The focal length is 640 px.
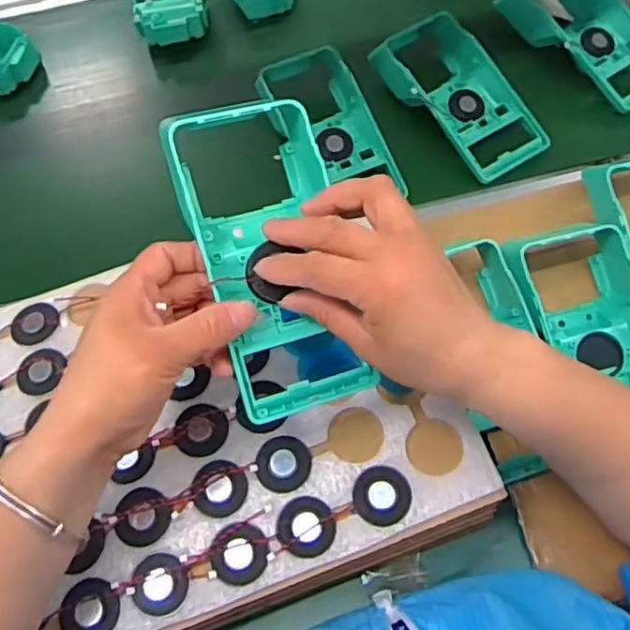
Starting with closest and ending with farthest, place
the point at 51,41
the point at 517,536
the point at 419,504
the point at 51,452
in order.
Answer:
the point at 51,452 < the point at 419,504 < the point at 517,536 < the point at 51,41

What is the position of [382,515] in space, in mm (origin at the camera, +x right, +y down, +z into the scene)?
(40, 118, 377)

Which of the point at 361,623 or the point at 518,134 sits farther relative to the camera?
the point at 518,134

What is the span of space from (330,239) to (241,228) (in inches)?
3.37

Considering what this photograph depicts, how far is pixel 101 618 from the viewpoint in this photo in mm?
361

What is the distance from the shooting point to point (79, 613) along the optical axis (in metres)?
0.363

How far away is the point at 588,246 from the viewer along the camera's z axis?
527mm

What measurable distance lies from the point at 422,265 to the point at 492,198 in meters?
0.301

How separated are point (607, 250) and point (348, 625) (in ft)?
1.151

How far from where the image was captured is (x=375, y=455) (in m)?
0.391

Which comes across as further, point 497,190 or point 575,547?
point 497,190

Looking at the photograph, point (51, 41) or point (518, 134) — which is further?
point (51, 41)

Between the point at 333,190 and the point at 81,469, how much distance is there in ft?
0.628

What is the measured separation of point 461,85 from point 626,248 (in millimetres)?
264

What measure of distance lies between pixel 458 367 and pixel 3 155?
2.398ft

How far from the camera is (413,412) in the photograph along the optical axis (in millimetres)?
404

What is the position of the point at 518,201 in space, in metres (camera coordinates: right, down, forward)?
(0.182, -0.102, 0.570)

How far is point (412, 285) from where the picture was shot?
0.308 metres

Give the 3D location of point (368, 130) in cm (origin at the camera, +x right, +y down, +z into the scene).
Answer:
(5.1, -17.4, 60.1)

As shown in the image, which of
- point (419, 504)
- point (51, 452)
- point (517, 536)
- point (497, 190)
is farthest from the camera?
point (497, 190)

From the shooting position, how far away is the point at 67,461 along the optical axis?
30.0 cm

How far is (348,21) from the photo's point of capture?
2.412 feet

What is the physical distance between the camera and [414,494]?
14.88 inches
